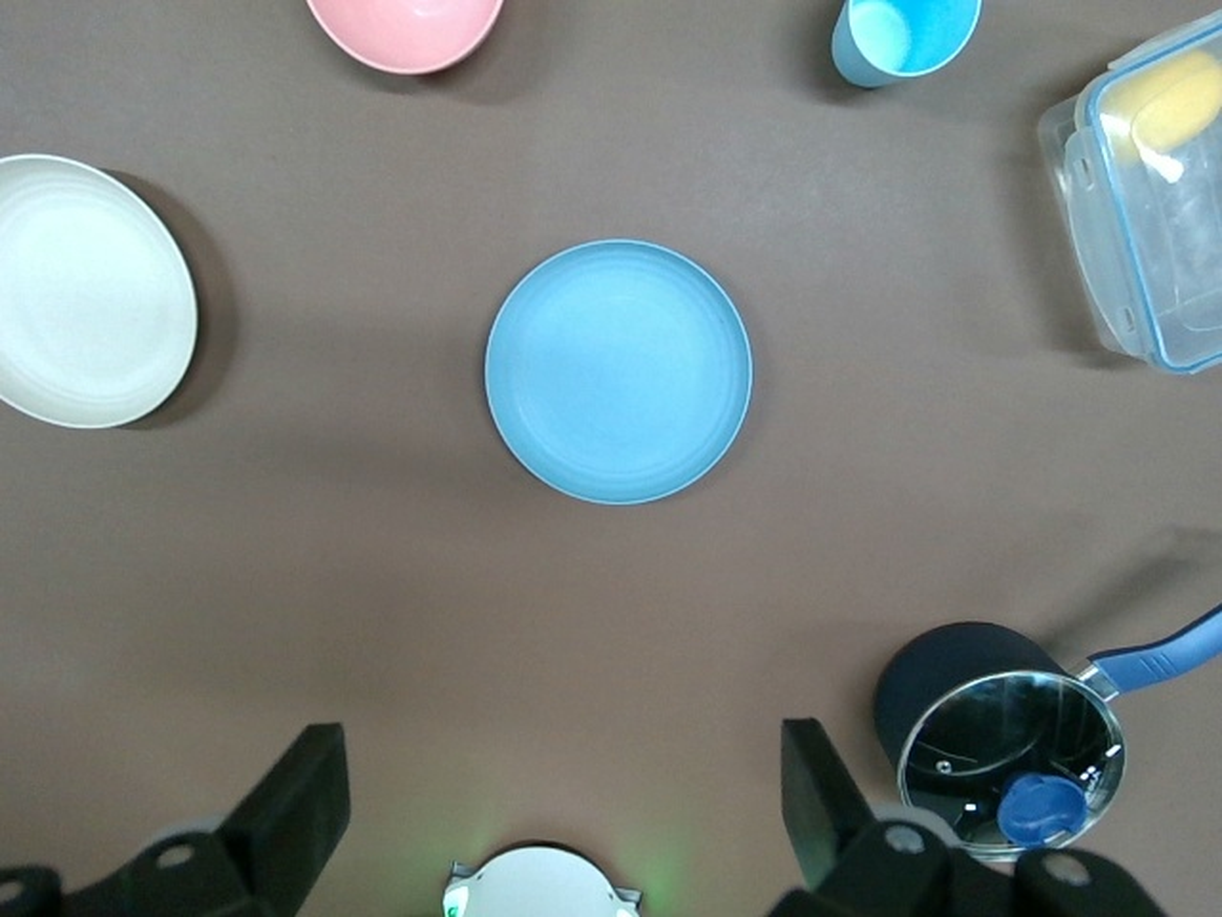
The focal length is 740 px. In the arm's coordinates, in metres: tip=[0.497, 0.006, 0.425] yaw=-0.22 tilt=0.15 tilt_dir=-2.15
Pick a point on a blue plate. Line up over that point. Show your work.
Blue plate: at (617, 373)
Spot straight below the gripper: (625, 397)
Gap right in the picture ≈ -0.006 m
Gap up in the picture ≈ 0.018 m
Picture right, in the arm's axes = (cos(yaw), sin(yaw)) = (cos(-0.22), sin(-0.22)) = (0.976, -0.218)
Picture up, in the arm's axes = (-sin(yaw), cos(yaw)) = (0.218, 0.976)
Move = gap right * picture right + gap up * picture up = -0.006 * (0.976, -0.218) + 0.018 * (0.218, 0.976) = (-0.002, 0.019) m
New position = tip + move = (0.497, 0.006) + (-0.002, 0.019) = (0.495, 0.025) m
Distance to move = sqrt((-0.002)^2 + 0.019^2) = 0.019 m
Lined up to begin with (within 0.02 m)? 0.019 < 0.02, so yes
